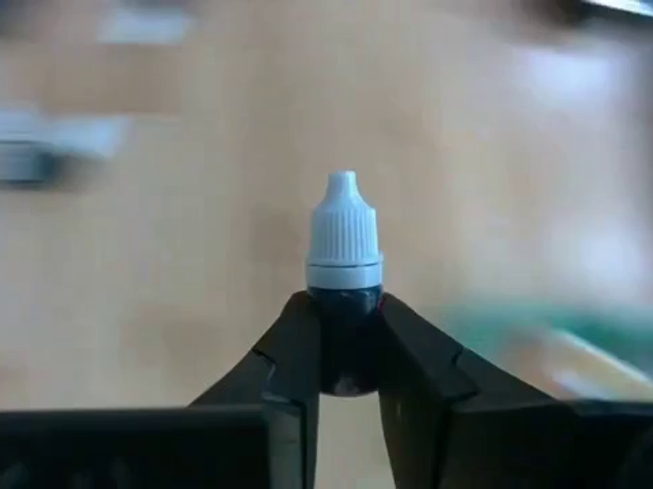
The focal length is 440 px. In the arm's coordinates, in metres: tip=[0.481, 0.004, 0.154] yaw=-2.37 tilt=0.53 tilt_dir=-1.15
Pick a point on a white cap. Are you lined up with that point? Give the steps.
White cap: pixel (343, 245)
Going straight down, the gripper lands at: (352, 317)
Offset right in the picture ≈ -0.007 m
Offset up in the picture ≈ 0.016 m
Picture right, in the arm's axes = (cos(yaw), sin(yaw)) = (cos(-2.37), sin(-2.37)) = (-0.717, -0.697)
Picture up, in the arm's axes = (-sin(yaw), cos(yaw)) = (0.697, -0.717)
Move = offset right × picture right + offset up × picture up = -0.007 × (-0.717, -0.697) + 0.016 × (0.697, -0.717) = (0.016, -0.007) m
Goal = tip + move = (0.481, 0.004) + (0.016, -0.007) = (0.497, -0.003) m
Distance to move = √(0.016² + (-0.007)²) = 0.017 m
Lined up (within 0.02 m)? 0.017 < 0.02, so yes
